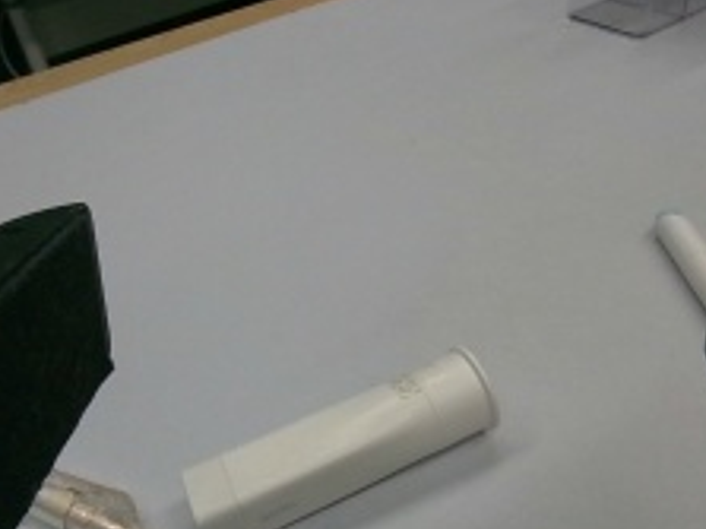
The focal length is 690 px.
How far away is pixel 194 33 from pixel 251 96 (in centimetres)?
18.3

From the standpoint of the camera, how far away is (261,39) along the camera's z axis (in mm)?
486

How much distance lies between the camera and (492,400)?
0.197m

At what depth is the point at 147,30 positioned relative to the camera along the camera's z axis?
6.196 ft

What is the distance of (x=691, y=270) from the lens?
24.5 cm

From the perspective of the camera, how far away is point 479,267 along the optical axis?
0.890 ft

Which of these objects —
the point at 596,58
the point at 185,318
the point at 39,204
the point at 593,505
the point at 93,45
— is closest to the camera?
the point at 593,505

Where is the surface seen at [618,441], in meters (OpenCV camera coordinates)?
(0.079, 0.053, 0.204)

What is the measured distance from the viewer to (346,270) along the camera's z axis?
0.279 m

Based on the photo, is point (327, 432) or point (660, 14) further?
point (660, 14)

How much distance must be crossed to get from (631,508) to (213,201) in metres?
0.224

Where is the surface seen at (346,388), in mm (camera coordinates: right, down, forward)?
(-2, 41, 231)

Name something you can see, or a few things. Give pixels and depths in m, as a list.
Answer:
- white stick [688,254]: 0.249 m
- short white cap-like tube [346,448]: 0.188 m

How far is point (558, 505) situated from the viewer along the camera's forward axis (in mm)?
190

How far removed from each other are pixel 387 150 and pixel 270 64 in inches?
5.57

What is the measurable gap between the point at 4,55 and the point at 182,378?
1714mm

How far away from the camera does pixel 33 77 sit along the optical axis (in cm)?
52.3
